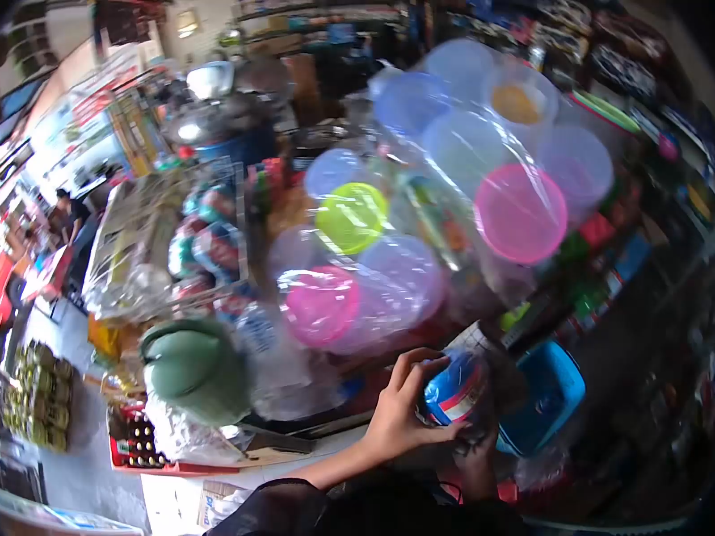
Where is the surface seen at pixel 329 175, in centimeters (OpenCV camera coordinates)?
(-5.3, -18.2, 51.9)

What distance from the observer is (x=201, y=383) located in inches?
10.86

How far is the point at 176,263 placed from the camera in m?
0.438

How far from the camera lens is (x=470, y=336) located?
29.6cm

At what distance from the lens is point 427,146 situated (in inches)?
17.75

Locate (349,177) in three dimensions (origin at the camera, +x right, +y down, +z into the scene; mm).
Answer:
(-14, -177, 514)

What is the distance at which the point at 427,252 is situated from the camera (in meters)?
0.382

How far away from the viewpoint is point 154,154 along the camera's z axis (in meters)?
1.254

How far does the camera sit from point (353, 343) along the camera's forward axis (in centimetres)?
38.0

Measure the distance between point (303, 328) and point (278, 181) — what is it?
13.93 inches

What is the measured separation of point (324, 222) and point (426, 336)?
267mm

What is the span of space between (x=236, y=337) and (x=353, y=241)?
23.3 cm

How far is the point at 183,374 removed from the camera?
272mm

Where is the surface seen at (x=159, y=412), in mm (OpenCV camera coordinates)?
(-593, 435, 579)

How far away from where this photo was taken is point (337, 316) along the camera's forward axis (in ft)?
1.249
